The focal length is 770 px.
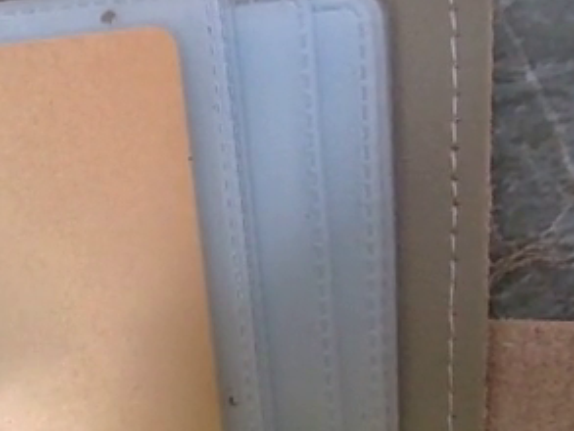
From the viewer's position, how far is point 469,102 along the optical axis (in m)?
0.09

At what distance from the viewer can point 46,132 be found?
8.5 centimetres

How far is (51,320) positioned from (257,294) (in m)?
0.03

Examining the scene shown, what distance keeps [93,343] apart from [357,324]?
31 millimetres

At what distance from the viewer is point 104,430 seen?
3.51 inches

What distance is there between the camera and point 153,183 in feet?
0.28

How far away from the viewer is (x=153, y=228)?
85 mm

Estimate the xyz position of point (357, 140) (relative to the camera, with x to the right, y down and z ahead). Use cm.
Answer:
(0.8, -0.8, 8.4)

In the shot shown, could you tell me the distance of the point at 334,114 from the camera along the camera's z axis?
0.08m

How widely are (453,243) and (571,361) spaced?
19 millimetres

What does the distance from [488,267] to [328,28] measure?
0.106ft

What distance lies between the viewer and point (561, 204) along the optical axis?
8.6cm

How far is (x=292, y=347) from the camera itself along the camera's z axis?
8.7cm

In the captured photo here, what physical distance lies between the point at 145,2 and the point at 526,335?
56mm

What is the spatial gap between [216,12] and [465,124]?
30 millimetres

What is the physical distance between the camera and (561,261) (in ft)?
0.28

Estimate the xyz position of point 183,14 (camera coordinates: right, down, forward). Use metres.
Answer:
(-0.011, -0.021, 0.083)

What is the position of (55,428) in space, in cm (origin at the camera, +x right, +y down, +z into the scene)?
(-2.8, 2.6, 9.0)
